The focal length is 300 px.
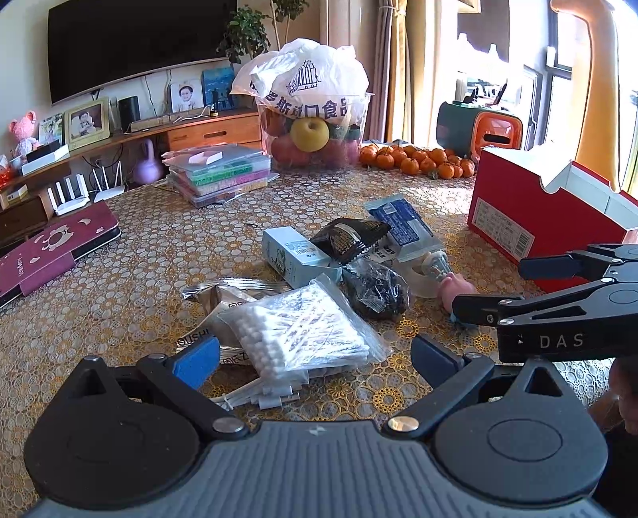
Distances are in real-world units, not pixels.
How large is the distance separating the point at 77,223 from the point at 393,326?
0.47 metres

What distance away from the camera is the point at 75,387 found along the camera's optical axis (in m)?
0.06

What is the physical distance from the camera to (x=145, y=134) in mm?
1236

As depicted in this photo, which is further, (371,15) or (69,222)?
(371,15)

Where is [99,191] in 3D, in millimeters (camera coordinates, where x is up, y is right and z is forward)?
(439, -1294, 1402)

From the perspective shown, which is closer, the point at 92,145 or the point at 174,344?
the point at 174,344

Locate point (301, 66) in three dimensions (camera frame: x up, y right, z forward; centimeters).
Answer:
(31.9, -2.3, 40.1)

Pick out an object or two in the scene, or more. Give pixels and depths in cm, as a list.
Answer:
- cotton-swab bag (307, 329): 17.7 cm

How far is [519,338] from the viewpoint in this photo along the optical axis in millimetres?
100

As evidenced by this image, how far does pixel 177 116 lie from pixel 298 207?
1422 millimetres

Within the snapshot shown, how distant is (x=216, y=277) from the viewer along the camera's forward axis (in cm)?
27.9

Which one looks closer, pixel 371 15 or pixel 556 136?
pixel 371 15

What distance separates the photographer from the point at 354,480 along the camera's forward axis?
0.143 ft

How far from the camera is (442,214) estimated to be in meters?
0.39

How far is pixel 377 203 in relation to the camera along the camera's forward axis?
0.33 meters

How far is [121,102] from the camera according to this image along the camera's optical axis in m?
1.25

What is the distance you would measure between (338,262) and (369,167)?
0.38 meters

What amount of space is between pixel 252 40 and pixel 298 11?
13.51 inches
